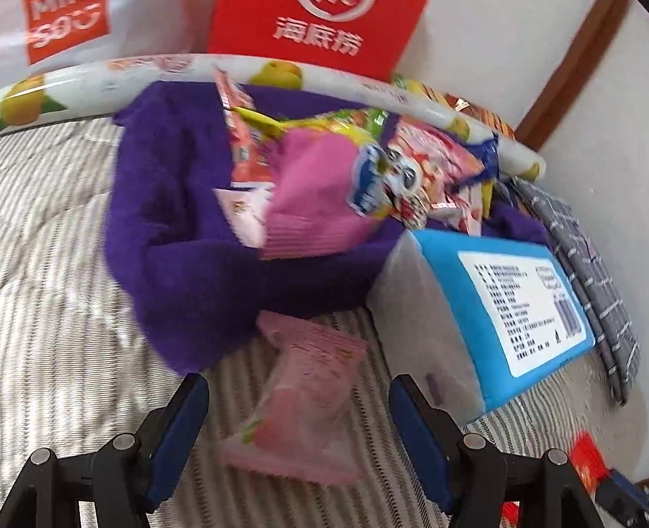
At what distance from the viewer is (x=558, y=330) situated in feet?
0.458

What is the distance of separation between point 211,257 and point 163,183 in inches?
2.49

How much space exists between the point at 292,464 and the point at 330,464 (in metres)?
0.016

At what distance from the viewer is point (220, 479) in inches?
3.78

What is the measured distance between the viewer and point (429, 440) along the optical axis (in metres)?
0.074

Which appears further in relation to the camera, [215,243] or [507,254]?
[507,254]

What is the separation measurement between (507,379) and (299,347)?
8.7cm

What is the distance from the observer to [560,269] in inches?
7.49

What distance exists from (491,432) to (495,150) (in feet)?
0.742

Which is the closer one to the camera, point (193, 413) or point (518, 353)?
point (193, 413)

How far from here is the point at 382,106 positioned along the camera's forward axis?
0.312 metres

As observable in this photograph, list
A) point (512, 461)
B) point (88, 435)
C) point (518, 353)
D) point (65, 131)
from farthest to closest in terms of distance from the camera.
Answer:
point (65, 131), point (518, 353), point (88, 435), point (512, 461)

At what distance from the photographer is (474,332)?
0.113 m

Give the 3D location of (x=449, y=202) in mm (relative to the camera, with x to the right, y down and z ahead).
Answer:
(104, -53, 243)

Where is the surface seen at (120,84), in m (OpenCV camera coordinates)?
(-0.170, -0.163, 0.195)

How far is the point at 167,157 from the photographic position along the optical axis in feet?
0.532

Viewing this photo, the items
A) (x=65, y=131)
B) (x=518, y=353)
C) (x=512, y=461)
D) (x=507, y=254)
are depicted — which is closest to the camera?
(x=512, y=461)

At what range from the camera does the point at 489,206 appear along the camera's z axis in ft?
0.931

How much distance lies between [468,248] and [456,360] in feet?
0.197

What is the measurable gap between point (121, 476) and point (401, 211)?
0.721ft

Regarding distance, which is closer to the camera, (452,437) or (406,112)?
(452,437)

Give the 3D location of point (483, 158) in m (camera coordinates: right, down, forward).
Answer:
(0.139, -0.094, 0.236)

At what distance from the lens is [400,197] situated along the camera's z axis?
0.217 metres
